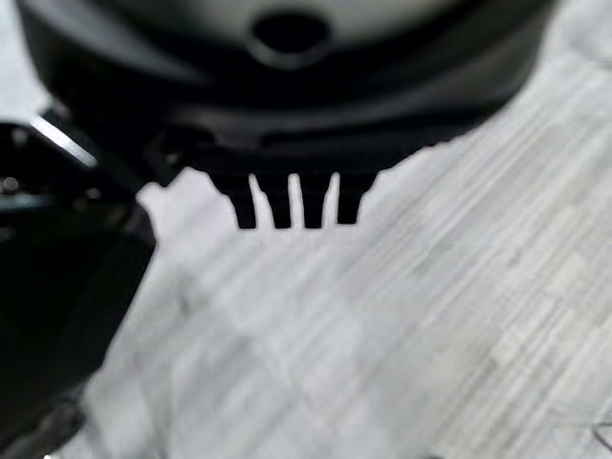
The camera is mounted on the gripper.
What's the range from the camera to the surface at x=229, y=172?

7.6cm

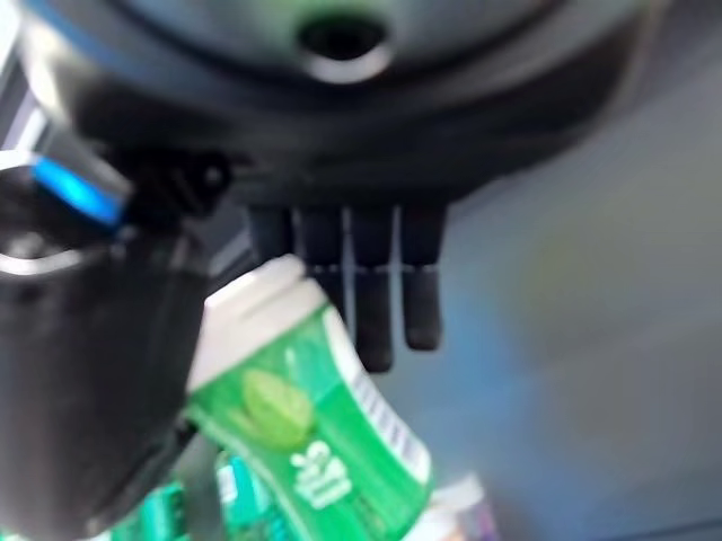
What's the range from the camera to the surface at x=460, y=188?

8.2cm

